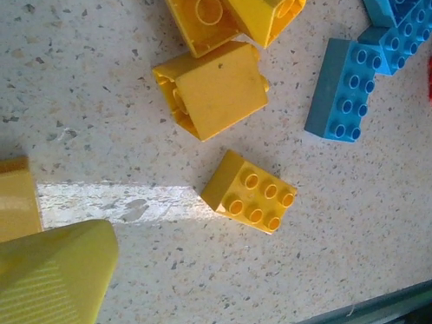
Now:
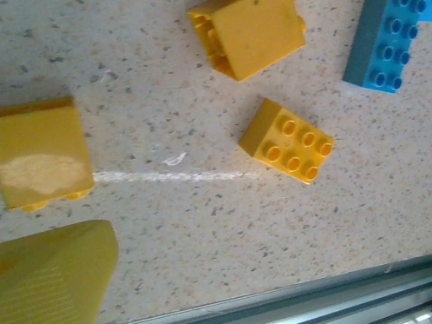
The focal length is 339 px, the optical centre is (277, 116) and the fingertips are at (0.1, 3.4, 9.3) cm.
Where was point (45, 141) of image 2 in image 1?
out of view
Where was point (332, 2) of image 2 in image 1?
[294, 57]
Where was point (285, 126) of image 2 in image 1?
[248, 179]
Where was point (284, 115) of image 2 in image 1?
[246, 168]
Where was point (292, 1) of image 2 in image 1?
[256, 63]
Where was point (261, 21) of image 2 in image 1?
[225, 83]
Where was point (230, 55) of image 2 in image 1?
[193, 115]
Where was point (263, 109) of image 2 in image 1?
[226, 161]
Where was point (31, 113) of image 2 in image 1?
out of view
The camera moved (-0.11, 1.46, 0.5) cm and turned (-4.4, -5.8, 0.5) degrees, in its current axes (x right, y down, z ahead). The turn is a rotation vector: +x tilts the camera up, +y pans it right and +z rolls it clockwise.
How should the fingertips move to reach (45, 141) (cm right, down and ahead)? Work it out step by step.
Same point in image 1: out of view, so can't triangulate
Depth by eye ≈ 13.0 cm
Right of the camera = (x - centre x) · depth / focal length = (45 - 277) · 13.0 / 339 = -8.9 cm
Down from the camera = (y - centre y) · depth / focal length = (141 - 116) · 13.0 / 339 = 1.0 cm
Offset = (right, down, depth) - fingertips = (-8.9, 1.0, 13.0) - (0.1, 3.4, 9.3) = (-9.0, -2.4, 3.7) cm
Between the fingers? no
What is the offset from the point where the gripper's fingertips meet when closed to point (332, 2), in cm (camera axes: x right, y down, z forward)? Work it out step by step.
Same point in image 1: (294, 57)
Lens distortion: small
With the camera's turn undone = (294, 57) rotated by (4.4, 5.8, -0.5) degrees = (329, 29)
Shift in y = 29 - 2 = 27 px
Pixels from centre = 29 - 116 = -87 px
Depth = (focal length · move down - pixels from centre · move ahead) / shift = (339 · 1.46 - (-87) · 0.5) / 27 = (494.94 - (-43.5)) / 27 = 538.44 / 27 = 19.9 cm
Right of the camera = (x - centre x) · depth / focal length = (332 - 277) · 19.9 / 339 = 3.2 cm
Down from the camera = (y - centre y) · depth / focal length = (2 - 116) · 19.9 / 339 = -6.7 cm
Offset = (right, down, depth) - fingertips = (3.2, -6.7, 19.9) - (0.1, 3.4, 9.3) = (3.1, -10.1, 10.6) cm
Between the fingers? no
